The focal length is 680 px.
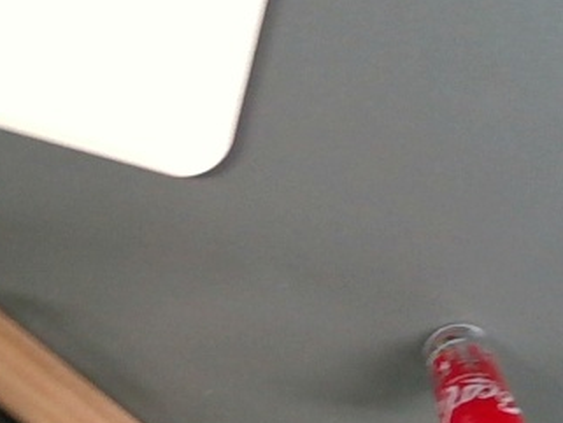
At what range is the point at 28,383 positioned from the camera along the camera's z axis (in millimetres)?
504

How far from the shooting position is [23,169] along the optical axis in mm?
512

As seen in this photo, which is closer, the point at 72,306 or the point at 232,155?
the point at 232,155

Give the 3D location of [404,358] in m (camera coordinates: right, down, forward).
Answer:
(0.098, 0.118, 0.531)

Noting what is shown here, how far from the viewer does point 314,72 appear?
47.6cm

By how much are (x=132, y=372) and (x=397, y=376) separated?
217mm

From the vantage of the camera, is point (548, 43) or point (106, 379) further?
point (106, 379)

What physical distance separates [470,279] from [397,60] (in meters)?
0.173

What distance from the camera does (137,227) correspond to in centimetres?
51.8

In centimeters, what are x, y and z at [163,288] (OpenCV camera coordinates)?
(-9.2, 6.1, 53.1)

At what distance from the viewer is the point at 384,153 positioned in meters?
0.487

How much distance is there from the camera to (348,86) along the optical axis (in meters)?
0.477

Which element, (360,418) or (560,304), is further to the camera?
(360,418)

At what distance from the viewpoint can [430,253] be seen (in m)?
0.506

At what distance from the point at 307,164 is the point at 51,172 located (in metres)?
0.192

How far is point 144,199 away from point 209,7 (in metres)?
0.146

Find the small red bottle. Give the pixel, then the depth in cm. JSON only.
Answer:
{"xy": [479, 416], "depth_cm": 40.7}

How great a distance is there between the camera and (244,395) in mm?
552
